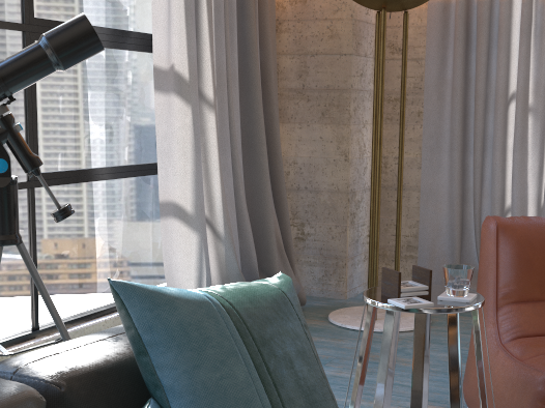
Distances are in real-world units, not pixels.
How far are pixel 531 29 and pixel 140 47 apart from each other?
2.22 metres

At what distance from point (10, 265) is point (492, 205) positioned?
2.81 meters

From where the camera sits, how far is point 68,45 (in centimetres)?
268

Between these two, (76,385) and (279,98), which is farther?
(279,98)

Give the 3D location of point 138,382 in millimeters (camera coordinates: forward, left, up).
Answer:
(1767, 258, -344)

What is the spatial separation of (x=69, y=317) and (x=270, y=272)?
48.2 inches

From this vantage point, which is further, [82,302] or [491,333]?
[82,302]

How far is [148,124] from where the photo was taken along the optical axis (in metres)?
4.59

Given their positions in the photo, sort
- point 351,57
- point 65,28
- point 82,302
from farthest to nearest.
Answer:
point 351,57
point 82,302
point 65,28

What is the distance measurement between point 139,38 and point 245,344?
297 centimetres

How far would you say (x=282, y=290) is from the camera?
6.48ft

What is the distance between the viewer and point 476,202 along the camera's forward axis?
535 cm

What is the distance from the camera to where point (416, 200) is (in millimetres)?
5800

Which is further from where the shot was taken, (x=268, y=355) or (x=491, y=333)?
(x=491, y=333)

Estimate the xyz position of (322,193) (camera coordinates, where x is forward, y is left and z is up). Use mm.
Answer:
(5514, -302, 64)

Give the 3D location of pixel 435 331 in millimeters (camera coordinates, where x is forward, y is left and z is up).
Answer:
(4733, -853, -668)

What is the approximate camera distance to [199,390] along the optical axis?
1.66 meters

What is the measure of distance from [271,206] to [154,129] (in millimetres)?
748

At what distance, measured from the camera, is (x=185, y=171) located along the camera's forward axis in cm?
447

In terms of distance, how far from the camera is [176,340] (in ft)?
5.52

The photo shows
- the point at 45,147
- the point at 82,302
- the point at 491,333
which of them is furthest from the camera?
the point at 82,302

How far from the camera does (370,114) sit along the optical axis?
5679 millimetres

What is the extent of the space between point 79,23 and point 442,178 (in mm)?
3241
